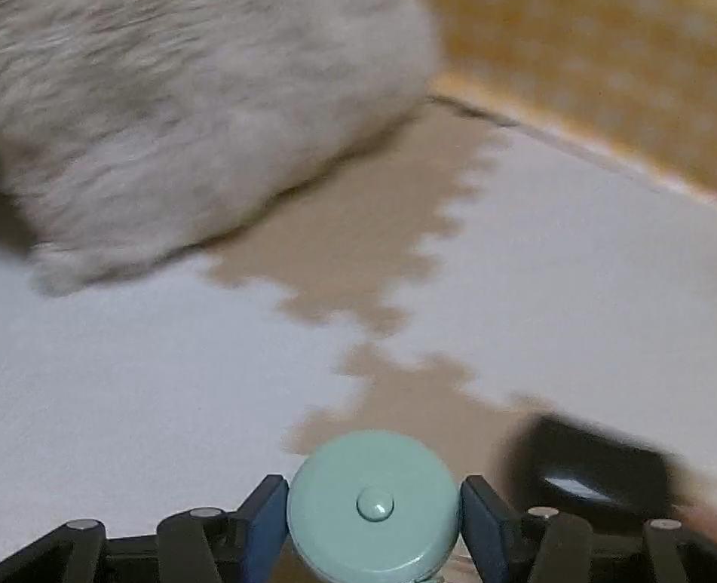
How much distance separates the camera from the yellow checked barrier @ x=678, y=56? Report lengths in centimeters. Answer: 35.3
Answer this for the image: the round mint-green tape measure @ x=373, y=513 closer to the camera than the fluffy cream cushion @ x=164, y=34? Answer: Yes
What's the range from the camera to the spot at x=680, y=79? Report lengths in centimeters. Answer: 36.5
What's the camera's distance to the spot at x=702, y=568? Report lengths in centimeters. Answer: 7.4
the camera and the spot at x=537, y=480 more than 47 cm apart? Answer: No
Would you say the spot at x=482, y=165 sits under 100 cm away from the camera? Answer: Yes
